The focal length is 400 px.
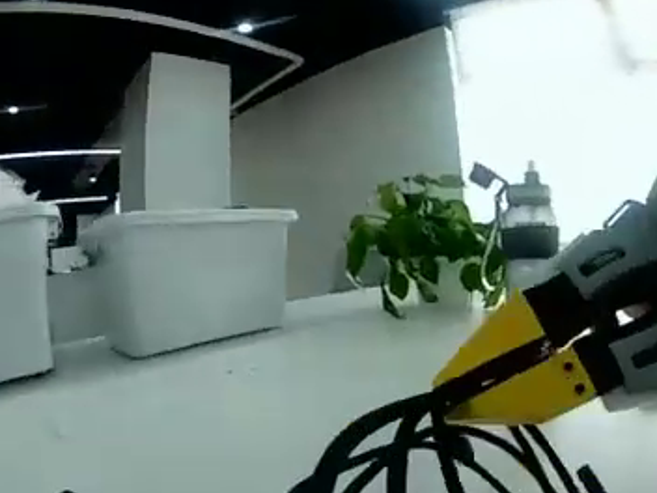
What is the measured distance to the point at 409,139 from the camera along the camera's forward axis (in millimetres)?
2744

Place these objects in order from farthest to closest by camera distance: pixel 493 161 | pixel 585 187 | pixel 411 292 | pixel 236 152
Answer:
pixel 236 152
pixel 493 161
pixel 585 187
pixel 411 292

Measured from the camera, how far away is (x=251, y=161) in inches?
162.90

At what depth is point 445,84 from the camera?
8.310 feet

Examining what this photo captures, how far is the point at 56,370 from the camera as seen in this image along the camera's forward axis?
51.8cm

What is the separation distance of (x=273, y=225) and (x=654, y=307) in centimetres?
67.2

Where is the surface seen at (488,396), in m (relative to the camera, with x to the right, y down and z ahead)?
(0.053, 0.048, 0.115)

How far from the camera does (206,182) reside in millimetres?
2827

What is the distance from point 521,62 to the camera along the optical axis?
2.170m

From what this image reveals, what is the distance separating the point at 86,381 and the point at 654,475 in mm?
634

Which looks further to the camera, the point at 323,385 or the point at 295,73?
the point at 295,73

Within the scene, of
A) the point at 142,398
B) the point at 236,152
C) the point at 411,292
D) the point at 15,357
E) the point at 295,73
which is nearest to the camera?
the point at 142,398

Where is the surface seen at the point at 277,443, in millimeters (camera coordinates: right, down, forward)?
(-41, 149, 273)

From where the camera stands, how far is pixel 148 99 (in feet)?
8.301

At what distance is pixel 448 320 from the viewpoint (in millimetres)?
734

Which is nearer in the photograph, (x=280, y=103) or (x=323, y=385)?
(x=323, y=385)

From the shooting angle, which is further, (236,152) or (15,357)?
(236,152)

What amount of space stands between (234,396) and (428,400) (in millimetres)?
313

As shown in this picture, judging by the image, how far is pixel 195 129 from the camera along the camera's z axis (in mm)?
2781

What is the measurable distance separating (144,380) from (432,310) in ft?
2.072

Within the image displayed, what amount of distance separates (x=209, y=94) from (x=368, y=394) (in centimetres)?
304.1

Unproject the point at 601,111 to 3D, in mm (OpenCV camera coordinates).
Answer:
(1568, -897, 1830)

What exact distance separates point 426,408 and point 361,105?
3206 millimetres
